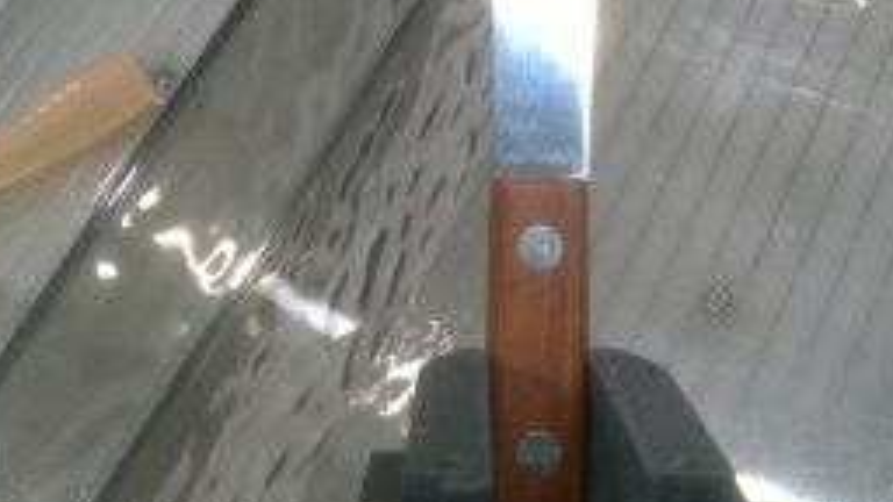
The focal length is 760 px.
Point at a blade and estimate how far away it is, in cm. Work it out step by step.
Location: (528, 54)
Endpoints: (497, 59), (591, 59)
Size in the image = 591 - 497 = 94 px
True size: about 1.1 cm
Depth = focal length * true size / size in the image = 760 * 1.1 / 94 = 8.9 cm
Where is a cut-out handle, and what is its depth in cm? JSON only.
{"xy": [109, 92], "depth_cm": 22.4}
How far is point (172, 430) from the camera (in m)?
0.129
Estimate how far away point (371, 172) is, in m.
0.155
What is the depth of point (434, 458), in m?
0.073
